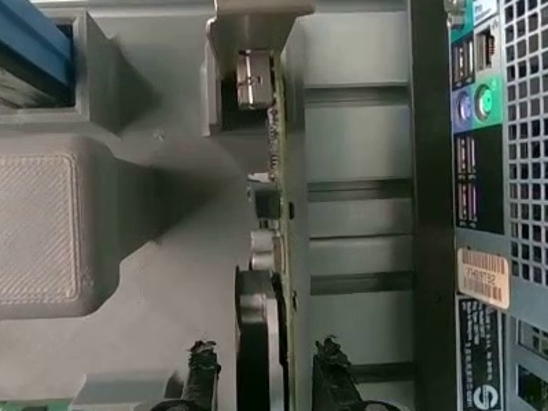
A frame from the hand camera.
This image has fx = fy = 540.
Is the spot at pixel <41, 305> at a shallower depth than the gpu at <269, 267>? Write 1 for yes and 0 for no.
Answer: 1
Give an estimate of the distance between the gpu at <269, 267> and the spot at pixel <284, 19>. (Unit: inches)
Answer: 2.8 in
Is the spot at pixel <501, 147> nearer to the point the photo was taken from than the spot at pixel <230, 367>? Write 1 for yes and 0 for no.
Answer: 1
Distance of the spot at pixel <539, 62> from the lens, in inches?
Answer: 6.3 in
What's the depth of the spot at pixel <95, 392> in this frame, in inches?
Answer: 8.3 in
